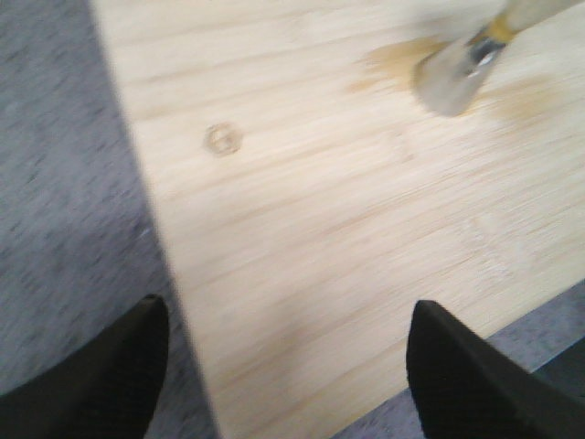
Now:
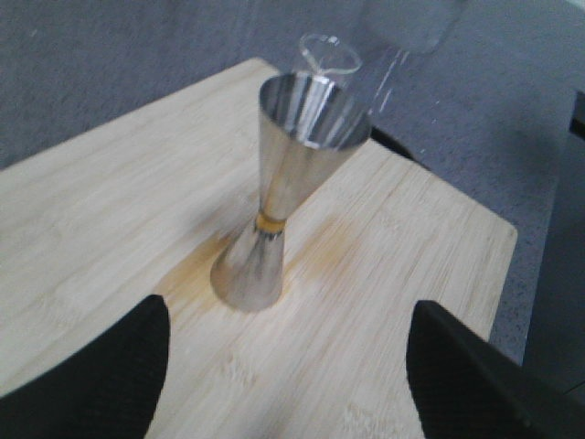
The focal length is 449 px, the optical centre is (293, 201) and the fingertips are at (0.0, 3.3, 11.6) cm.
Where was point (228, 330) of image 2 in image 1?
[409, 114]
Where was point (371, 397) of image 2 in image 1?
[494, 225]
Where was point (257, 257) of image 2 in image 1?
[458, 70]
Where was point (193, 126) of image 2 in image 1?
out of view
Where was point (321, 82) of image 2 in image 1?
out of view
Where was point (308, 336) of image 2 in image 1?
[469, 154]
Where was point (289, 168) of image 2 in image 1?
out of view
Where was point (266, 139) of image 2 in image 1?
out of view
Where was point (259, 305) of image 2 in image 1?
[442, 109]
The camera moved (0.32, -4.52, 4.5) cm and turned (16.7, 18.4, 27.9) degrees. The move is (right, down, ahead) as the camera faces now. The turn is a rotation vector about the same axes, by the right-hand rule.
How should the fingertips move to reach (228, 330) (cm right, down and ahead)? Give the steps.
Match in image 1: (409, 114)
Lens distortion: small
With the camera's turn undone = (409, 114) rotated by (-16.7, -18.4, -27.9) degrees = (245, 234)
Parallax in y = 234 − 330 = -96 px
Pixels from centre = 234 − 201 = 33 px
Depth = (focal length × move down − pixels from centre × move ahead) / parallax = (449 × (-4.52) − 33 × 4.5) / (-96) = (-2029.48 − 148.5) / (-96) = -2177.98 / (-96) = 22.7 cm
Right of the camera = (x − centre x) × depth / focal length = (228 − 293) × 22.7 / 449 = -3.3 cm
Down from the camera = (y − centre y) × depth / focal length = (330 − 201) × 22.7 / 449 = 6.5 cm
Offset = (right, down, depth) − fingertips = (-3.3, 6.5, 22.7) − (0.0, 3.3, 11.6) = (-3.3, 3.2, 11.1) cm
Between the fingers? no
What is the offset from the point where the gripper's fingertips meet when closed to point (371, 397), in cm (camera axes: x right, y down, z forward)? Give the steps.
Match in image 1: (494, 225)
Lens distortion: small
With the camera's turn undone = (494, 225) rotated by (-16.7, -18.4, -27.9) degrees = (365, 289)
Parallax in y = 289 − 397 = -108 px
Pixels from centre = 289 − 201 = 88 px
Depth = (focal length × move down − pixels from centre × move ahead) / parallax = (449 × (-4.52) − 88 × 4.5) / (-108) = (-2029.48 − 396) / (-108) = -2425.48 / (-108) = 22.5 cm
Right of the camera = (x − centre x) × depth / focal length = (371 − 293) × 22.5 / 449 = 3.9 cm
Down from the camera = (y − centre y) × depth / focal length = (397 − 201) × 22.5 / 449 = 9.8 cm
Offset = (right, down, depth) − fingertips = (3.9, 9.8, 22.5) − (0.0, 3.3, 11.6) = (3.9, 6.5, 10.9) cm
Between the fingers? no
